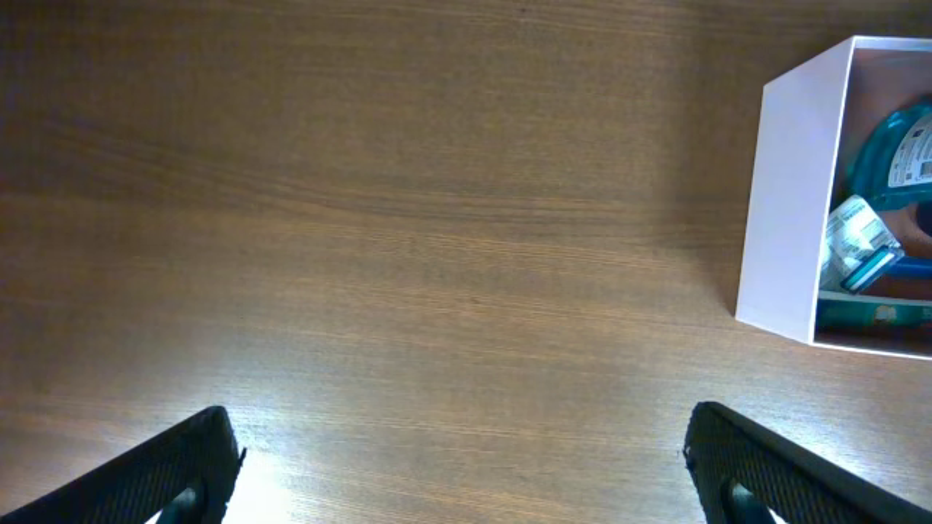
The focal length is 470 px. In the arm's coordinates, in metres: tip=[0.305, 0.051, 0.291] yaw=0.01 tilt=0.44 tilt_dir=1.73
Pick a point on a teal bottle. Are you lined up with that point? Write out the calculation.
Teal bottle: pixel (891, 169)
Spot straight below the gripper: (492, 295)
Error right in the image: about 0.284 m
Error up in the image: about 0.098 m
Image right, in the arm's axes = (cos(yaw), sin(yaw)) = (cos(0.01), sin(0.01)) = (1.000, 0.010)
Image up, in the arm's axes = (-sin(yaw), cos(yaw)) = (-0.010, 1.000)
Move = error right * image right + error up * image up = 0.284 * (1.000, 0.010) + 0.098 * (-0.010, 1.000) = (0.283, 0.101) m
Goal = tip + move = (0.305, 0.051) + (0.283, 0.101) = (0.588, 0.152) m
Distance to move = sqrt(0.283^2 + 0.101^2) = 0.300 m
Lined up (within 0.02 m)? 0.300 >= 0.02, so no
